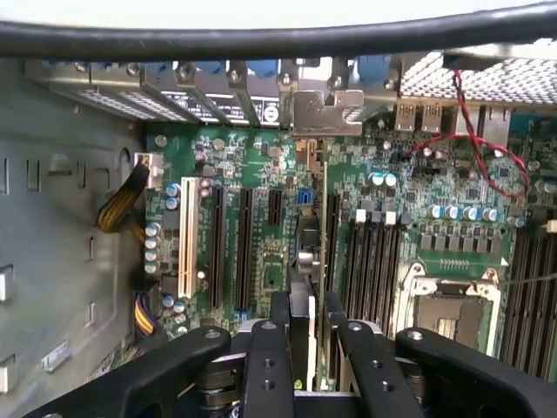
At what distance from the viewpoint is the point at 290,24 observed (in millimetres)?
90

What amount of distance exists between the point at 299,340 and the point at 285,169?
14.2 cm

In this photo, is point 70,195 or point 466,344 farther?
point 466,344

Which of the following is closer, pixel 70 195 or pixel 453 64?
pixel 453 64

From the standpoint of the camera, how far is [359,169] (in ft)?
0.810

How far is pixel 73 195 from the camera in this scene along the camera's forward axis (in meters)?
0.177

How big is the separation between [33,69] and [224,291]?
17.7 centimetres

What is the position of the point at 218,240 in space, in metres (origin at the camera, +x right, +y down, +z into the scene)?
(-0.042, 0.020, 0.245)

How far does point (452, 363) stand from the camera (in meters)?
0.091

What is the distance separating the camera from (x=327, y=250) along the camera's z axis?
0.246m

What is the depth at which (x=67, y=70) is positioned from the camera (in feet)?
0.435

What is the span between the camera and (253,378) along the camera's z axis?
82mm

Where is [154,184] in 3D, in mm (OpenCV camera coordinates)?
(-85, -20, 235)

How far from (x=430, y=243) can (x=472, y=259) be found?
38mm

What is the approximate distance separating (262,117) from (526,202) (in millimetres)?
203

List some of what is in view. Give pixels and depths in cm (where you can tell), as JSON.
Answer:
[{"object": "motherboard", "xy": [260, 173], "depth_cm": 24.8}, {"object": "gpu", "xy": [306, 256]}]

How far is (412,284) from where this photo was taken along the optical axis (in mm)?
252

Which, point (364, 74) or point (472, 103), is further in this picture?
point (472, 103)
